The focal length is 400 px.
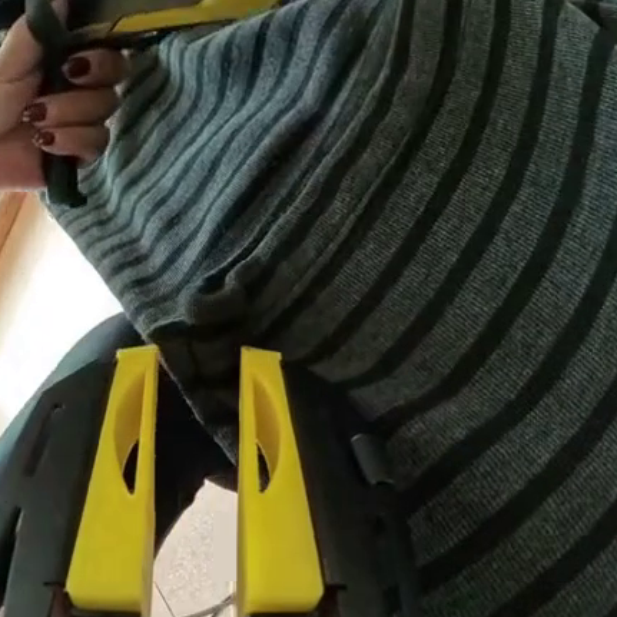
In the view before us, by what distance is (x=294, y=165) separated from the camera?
0.874ft

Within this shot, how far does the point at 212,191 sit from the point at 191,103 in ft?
0.401

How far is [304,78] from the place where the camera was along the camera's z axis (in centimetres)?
29.0

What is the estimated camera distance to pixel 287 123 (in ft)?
0.920

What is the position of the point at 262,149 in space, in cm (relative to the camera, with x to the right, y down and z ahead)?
(-2.8, -11.3, 27.9)

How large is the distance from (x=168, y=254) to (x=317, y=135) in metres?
0.141

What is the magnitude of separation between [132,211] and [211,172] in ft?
0.304

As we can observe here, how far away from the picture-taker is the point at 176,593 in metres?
0.906

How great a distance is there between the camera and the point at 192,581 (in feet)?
2.948

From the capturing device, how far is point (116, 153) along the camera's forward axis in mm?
374

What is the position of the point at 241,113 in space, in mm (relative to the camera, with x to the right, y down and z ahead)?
(-48, -161, 314)

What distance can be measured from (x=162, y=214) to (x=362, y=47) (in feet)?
0.661

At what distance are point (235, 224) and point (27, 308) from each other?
2238 mm

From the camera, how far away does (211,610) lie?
835 millimetres

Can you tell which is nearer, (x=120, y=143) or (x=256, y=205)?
(x=256, y=205)

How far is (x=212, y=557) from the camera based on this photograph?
2.956ft

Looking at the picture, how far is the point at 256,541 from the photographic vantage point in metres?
0.064

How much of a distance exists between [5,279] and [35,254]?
53.1cm

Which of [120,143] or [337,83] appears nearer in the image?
[337,83]

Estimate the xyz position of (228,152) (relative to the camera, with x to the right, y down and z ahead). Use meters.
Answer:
(-0.058, -0.123, 0.304)
